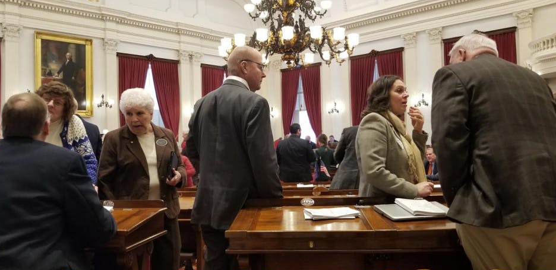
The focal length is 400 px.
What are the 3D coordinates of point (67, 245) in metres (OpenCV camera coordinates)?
(-0.85, 0.45, 1.60)

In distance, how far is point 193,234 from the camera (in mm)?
3751

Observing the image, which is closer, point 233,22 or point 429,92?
point 429,92

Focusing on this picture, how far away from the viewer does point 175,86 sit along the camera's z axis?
1282cm

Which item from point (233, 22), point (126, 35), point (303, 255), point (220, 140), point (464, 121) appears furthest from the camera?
point (233, 22)

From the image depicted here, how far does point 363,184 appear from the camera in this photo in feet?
8.26

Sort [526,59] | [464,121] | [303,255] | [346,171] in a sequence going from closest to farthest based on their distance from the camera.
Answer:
[464,121]
[303,255]
[346,171]
[526,59]

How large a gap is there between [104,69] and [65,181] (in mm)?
10936

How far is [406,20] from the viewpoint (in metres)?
11.6

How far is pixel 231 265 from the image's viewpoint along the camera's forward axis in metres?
2.13

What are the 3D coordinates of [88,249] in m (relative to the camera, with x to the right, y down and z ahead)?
(-0.89, 0.54, 1.86)

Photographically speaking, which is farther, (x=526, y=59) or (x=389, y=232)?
(x=526, y=59)

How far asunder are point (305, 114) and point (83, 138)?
11857mm

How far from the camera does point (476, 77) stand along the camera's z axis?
154 centimetres

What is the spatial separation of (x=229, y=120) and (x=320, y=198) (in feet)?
2.36

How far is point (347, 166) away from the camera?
4.07 meters

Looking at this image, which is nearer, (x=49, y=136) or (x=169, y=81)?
(x=49, y=136)

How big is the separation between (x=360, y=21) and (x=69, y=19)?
8.43m

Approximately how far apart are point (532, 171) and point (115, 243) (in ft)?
5.72

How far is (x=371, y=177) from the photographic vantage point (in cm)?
225

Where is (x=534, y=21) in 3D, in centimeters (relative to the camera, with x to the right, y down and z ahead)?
(628, -279, 980)

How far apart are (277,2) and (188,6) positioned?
7.90 metres

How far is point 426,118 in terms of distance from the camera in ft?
36.7
